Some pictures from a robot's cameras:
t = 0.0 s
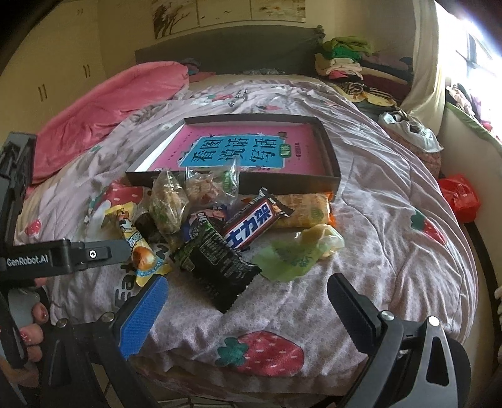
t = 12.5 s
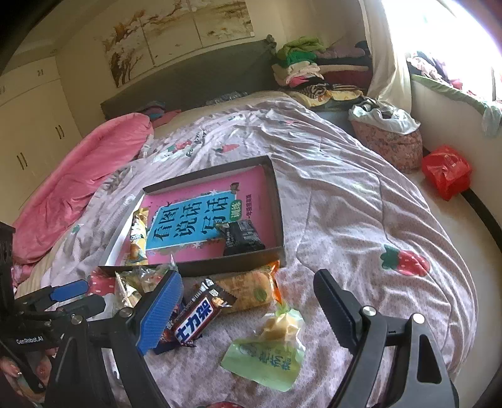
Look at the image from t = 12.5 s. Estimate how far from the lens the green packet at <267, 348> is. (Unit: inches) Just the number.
5.8
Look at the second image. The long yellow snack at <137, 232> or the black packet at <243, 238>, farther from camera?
long yellow snack
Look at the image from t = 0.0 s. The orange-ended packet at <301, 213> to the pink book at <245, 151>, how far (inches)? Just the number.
6.6
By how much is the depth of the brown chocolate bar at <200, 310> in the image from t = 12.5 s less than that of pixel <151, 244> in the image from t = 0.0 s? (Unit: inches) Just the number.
1.2
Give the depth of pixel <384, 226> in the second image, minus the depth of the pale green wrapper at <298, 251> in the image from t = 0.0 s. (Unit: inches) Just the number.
2.2
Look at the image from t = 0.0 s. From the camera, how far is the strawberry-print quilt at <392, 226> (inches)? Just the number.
7.4
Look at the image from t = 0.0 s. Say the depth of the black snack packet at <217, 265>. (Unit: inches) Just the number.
5.9
